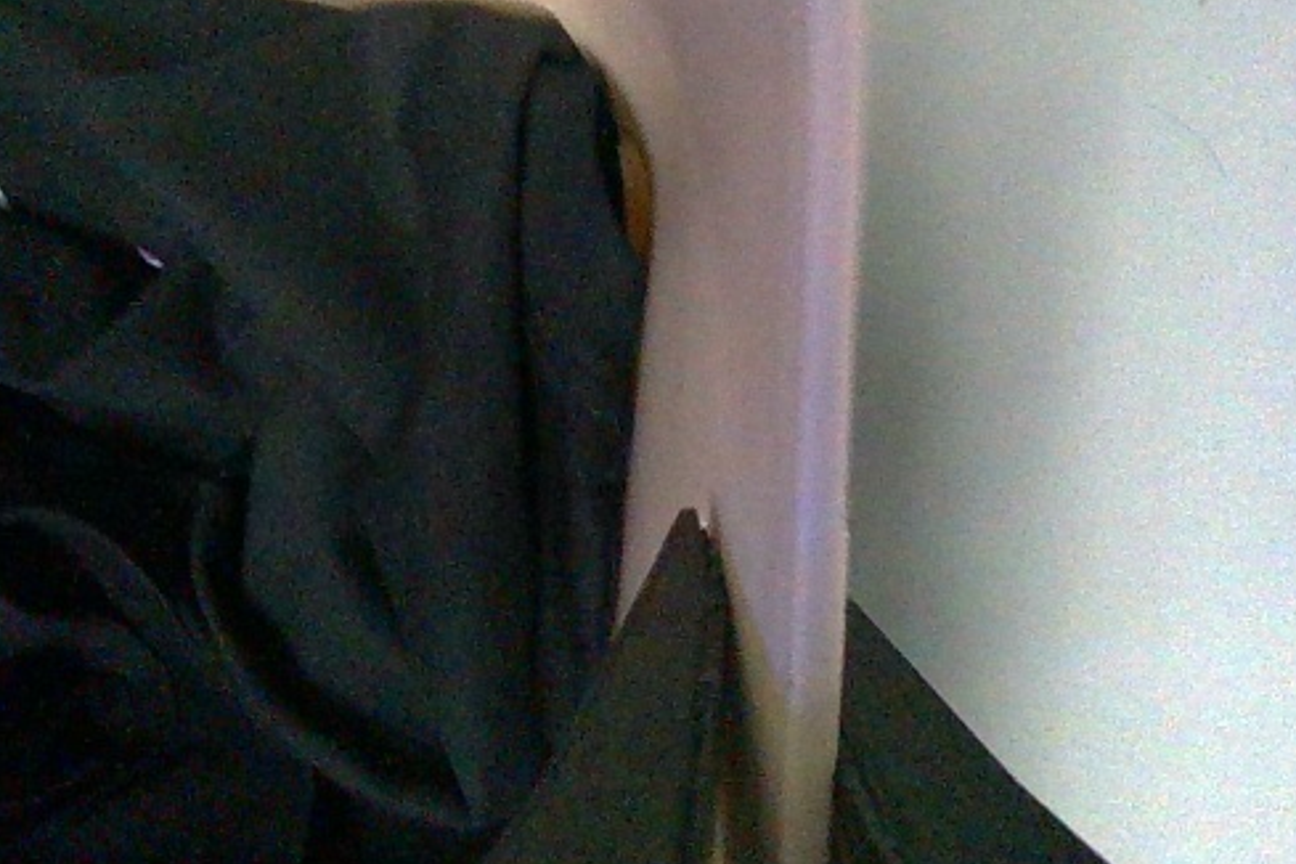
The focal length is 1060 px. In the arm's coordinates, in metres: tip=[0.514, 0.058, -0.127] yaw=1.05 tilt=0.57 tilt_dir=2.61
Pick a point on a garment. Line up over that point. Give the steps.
Garment: pixel (205, 311)
Where the gripper would land: (698, 536)
Gap right in the image ≈ -0.090 m
Gap up in the image ≈ 0.023 m
Image right, in the arm's axes = (cos(yaw), sin(yaw)) = (cos(1.05), sin(1.05)) = (0.498, 0.867)
Image up, in the arm's axes = (-sin(yaw), cos(yaw)) = (-0.867, 0.498)
Move = gap right · image right + gap up · image up = -0.090 · (0.498, 0.867) + 0.023 · (-0.867, 0.498) = (-0.065, -0.067) m
Goal = tip + move = (0.514, 0.058) + (-0.065, -0.067) = (0.449, -0.009) m
Distance to move = √((-0.065)² + (-0.067)²) = 0.093 m
Already lined up (within 0.02 m)? 0.093 ≥ 0.02, so no
